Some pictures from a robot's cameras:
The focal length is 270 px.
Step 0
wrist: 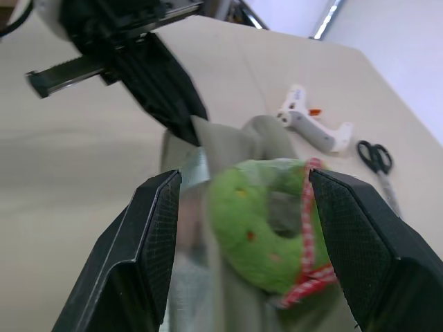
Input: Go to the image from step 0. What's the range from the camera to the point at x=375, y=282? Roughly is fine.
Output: around 62 mm
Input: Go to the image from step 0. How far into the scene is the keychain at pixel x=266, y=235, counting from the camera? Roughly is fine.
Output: around 132 mm
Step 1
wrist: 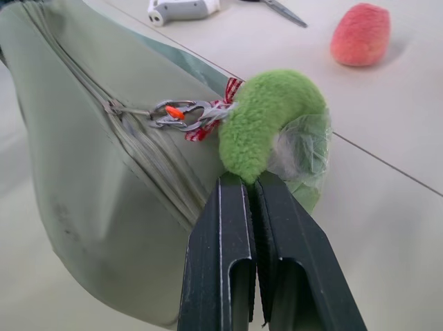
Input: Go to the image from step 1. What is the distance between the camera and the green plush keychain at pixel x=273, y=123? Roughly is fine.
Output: around 92 mm
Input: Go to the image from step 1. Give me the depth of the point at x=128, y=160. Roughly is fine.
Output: around 98 mm
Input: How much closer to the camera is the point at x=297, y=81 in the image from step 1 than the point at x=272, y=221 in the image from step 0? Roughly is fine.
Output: 40 mm
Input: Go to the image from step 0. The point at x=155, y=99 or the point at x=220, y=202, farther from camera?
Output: the point at x=155, y=99
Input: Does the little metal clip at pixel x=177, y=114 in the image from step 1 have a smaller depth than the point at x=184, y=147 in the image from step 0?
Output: yes
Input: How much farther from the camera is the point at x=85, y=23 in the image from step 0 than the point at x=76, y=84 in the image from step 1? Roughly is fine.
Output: 29 mm
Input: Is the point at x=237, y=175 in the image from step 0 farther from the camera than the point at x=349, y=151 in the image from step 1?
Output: no
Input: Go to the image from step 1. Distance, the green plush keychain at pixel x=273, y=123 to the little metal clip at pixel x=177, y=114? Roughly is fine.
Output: around 37 mm
